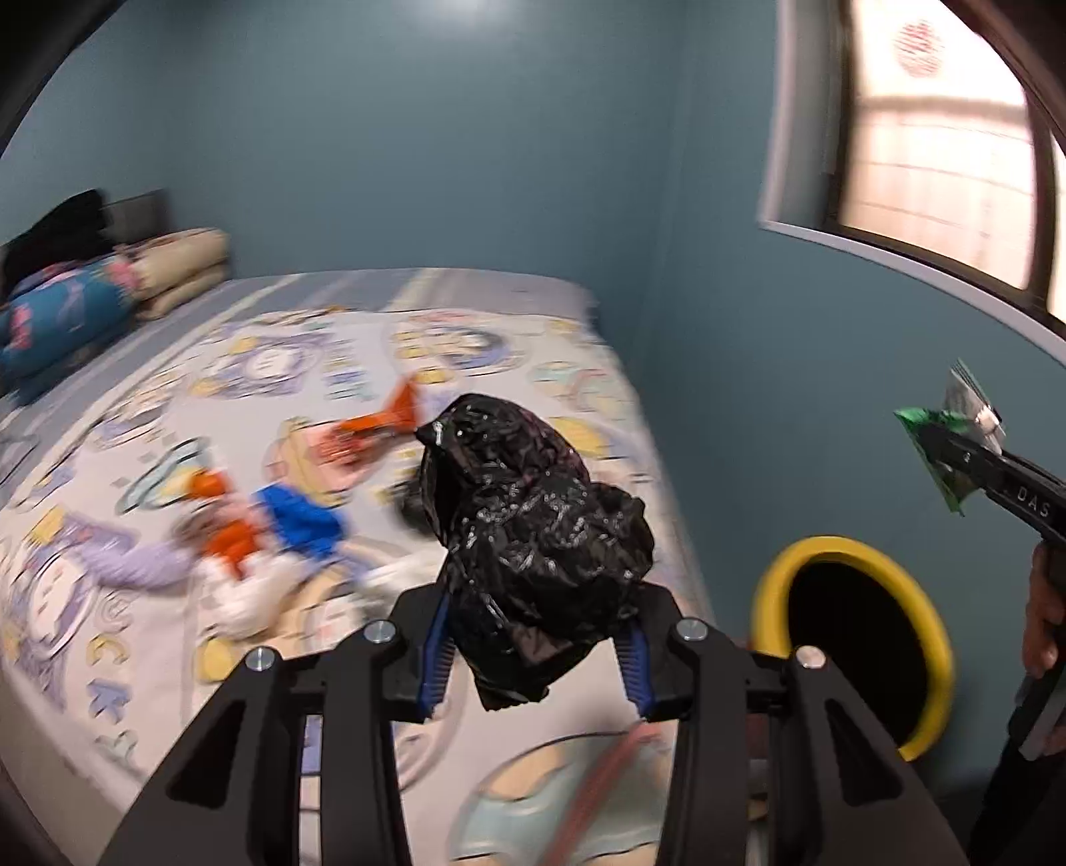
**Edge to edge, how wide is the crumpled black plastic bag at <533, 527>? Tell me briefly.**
In reality, the crumpled black plastic bag at <533, 527> is 4.7 centimeters wide.

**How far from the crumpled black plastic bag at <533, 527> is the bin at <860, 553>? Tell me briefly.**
From the bin at <860, 553> to the crumpled black plastic bag at <533, 527> it is 47.4 centimeters.

